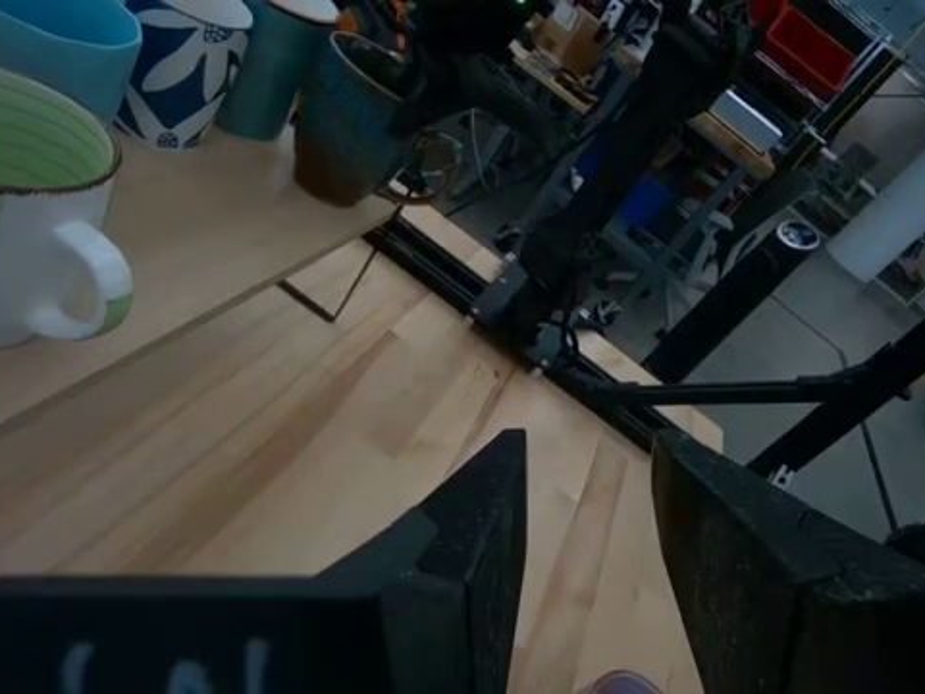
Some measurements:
Splitting the photo into two halves along a vertical line through the gripper, is the handle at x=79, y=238 missing from the right or left part?
Right.
In a Cartesian frame with y pointing up over the image, would subtracting the y of the handle from the y of the blue mug at x=66, y=41 give a negative or positive number?
Positive.
Would rotating the camera to the left push the blue mug at x=66, y=41 further from the centre of view?
No.
Mirror this picture across its vertical midline: is the blue mug at x=66, y=41 now left or right of centre?
Right.
If you index the photo as a matrix with rows counted from the top, does the white mug at x=20, y=155 sit in an earlier row than the blue mug at x=66, y=41?
No.
